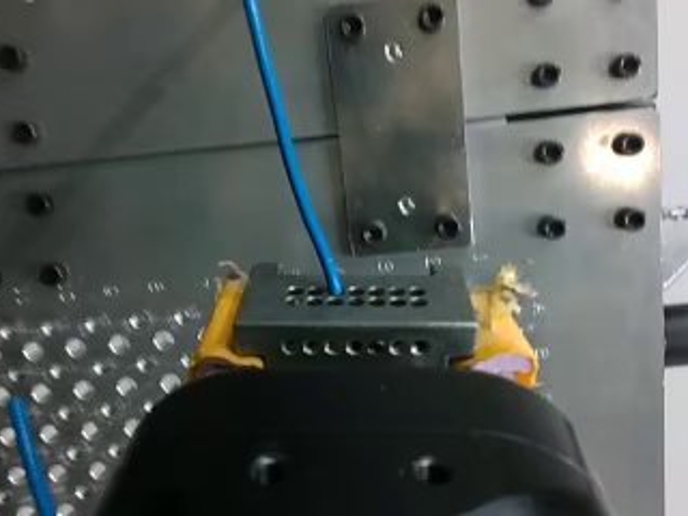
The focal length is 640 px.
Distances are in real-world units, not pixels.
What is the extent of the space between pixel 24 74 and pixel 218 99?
0.081m

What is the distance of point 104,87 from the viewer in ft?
0.880

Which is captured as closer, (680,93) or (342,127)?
(342,127)

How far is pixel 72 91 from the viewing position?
0.270 meters

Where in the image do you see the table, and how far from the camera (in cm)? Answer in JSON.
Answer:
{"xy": [115, 216], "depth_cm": 27.8}

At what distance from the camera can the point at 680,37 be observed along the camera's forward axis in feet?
0.882

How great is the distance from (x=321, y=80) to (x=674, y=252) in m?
0.167

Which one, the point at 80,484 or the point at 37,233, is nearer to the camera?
the point at 37,233

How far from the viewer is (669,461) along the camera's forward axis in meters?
0.312

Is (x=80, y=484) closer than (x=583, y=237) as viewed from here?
No

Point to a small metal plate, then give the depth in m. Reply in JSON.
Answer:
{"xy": [398, 123], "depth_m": 0.257}

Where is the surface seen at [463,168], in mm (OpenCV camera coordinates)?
(48, -36, 258)

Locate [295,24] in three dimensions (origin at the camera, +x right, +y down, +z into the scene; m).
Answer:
(-0.019, -0.093, 0.258)

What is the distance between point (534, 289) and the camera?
0.883 ft

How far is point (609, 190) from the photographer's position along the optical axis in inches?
10.22

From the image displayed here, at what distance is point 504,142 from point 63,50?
0.183 m

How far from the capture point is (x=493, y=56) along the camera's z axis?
25.4cm

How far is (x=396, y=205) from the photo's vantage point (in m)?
0.263

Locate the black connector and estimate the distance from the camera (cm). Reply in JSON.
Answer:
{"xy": [347, 317], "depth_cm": 11.4}

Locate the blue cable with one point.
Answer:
(287, 138)

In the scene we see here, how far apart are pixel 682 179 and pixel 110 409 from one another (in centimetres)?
28.2
